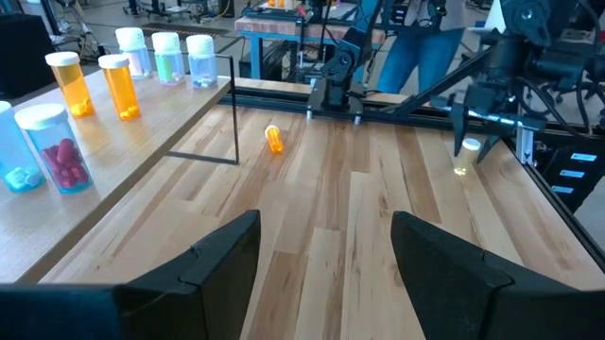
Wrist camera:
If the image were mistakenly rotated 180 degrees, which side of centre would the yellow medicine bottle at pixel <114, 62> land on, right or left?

Right.

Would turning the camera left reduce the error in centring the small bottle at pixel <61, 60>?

Yes.

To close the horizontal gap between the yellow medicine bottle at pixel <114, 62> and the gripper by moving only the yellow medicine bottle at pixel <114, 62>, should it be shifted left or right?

Right.

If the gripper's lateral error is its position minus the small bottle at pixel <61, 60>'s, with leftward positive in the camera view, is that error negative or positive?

Negative.

